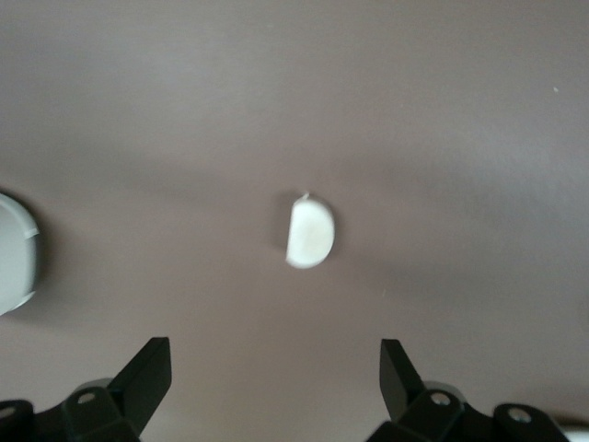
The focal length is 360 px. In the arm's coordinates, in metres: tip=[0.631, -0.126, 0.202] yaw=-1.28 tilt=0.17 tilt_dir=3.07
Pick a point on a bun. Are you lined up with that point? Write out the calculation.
Bun: at (307, 231)
Going straight down, the gripper lands at: (297, 247)
Error right in the image ≈ 0.010 m
Error up in the image ≈ 0.015 m
Image right, in the arm's axes = (cos(yaw), sin(yaw)) = (cos(-1.28), sin(-1.28)) = (0.287, -0.958)
Image up, in the arm's axes = (-sin(yaw), cos(yaw)) = (0.958, 0.287)
Move = error right * image right + error up * image up = 0.010 * (0.287, -0.958) + 0.015 * (0.958, 0.287) = (0.017, -0.005) m
Target = tip + move = (0.631, -0.126) + (0.017, -0.005) = (0.648, -0.131) m
Distance to move = sqrt(0.017^2 + (-0.005)^2) = 0.018 m
Lined up (within 0.02 m)? 0.018 < 0.02, so yes
